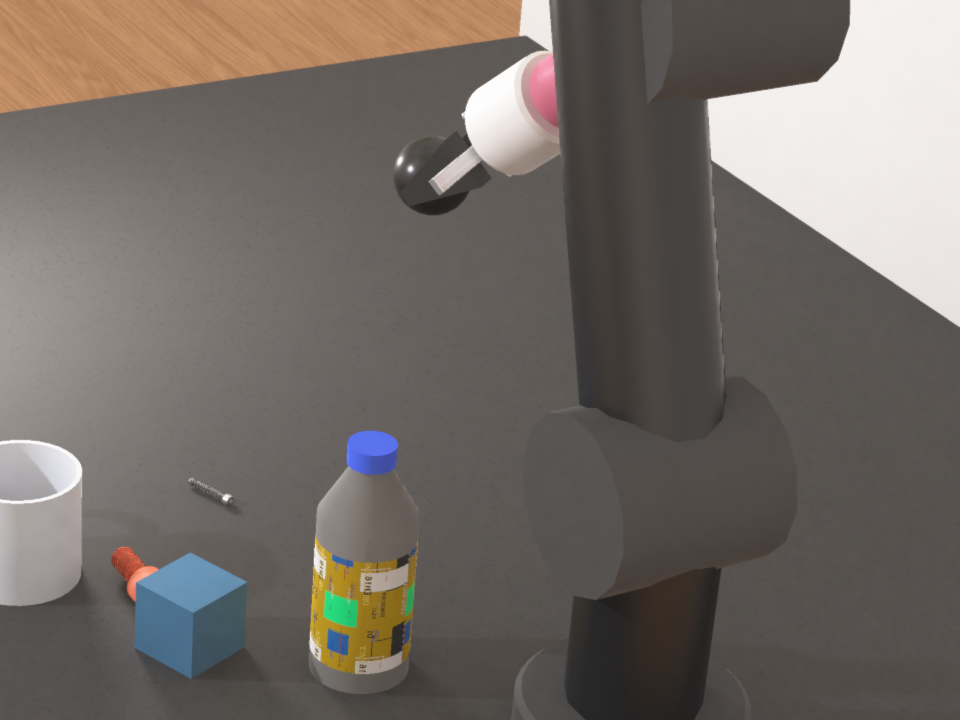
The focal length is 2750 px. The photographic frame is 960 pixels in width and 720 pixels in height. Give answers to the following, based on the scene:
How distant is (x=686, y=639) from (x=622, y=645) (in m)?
0.038

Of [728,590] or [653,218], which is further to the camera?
[728,590]

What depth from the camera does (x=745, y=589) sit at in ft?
6.031

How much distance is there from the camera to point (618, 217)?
59.74 inches

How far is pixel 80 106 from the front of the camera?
2470mm

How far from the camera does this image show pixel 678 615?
1588mm

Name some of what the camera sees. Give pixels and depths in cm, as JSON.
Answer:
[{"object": "block", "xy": [190, 615], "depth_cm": 168.0}, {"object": "bolt", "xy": [212, 492], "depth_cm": 188.8}]

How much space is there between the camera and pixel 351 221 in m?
2.299

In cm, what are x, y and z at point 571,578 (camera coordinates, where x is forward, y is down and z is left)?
(157.9, 12.5, -5.2)

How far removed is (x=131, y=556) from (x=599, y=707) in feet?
1.130

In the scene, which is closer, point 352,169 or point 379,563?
point 379,563

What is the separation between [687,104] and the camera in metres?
1.513

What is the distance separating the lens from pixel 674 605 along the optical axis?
1583 millimetres

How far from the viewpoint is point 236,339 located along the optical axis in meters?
2.099

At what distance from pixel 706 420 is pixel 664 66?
206 millimetres

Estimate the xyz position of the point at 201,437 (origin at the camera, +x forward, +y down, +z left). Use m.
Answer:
(1.963, 0.055, 0.199)

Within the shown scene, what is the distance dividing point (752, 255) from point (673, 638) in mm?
755

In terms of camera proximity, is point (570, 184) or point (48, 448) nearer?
point (570, 184)
